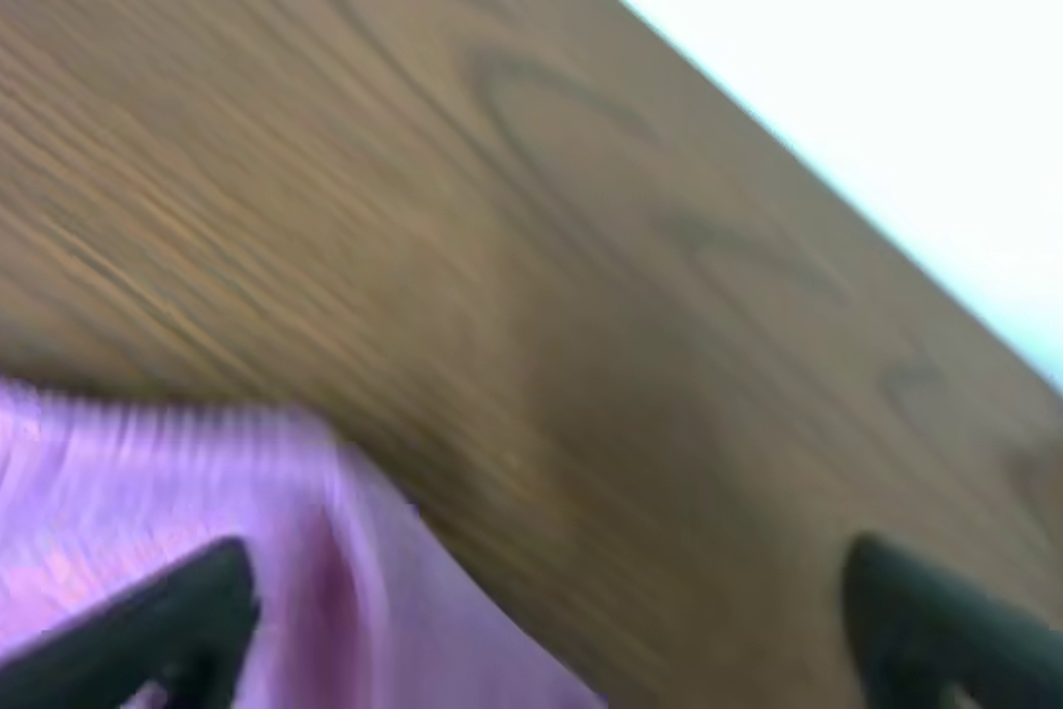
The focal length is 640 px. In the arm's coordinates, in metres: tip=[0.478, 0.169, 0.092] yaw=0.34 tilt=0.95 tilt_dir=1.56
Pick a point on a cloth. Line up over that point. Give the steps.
Cloth: at (93, 513)
Going straight down, the gripper lands at: (390, 614)
Error right in the picture ≈ -0.073 m
Error up in the picture ≈ 0.021 m
Picture right, in the arm's axes = (cos(yaw), sin(yaw)) = (cos(0.34), sin(0.34)) = (0.943, 0.333)
Picture up, in the arm's axes = (-sin(yaw), cos(yaw)) = (-0.333, 0.943)
Move = error right * picture right + error up * picture up = -0.073 * (0.943, 0.333) + 0.021 * (-0.333, 0.943) = (-0.076, -0.005) m
Goal = tip + move = (0.478, 0.169) + (-0.076, -0.005) = (0.402, 0.164) m
Distance to move = sqrt((-0.076)^2 + (-0.005)^2) = 0.076 m
Lined up already (within 0.02 m)? 0.076 >= 0.02, so no
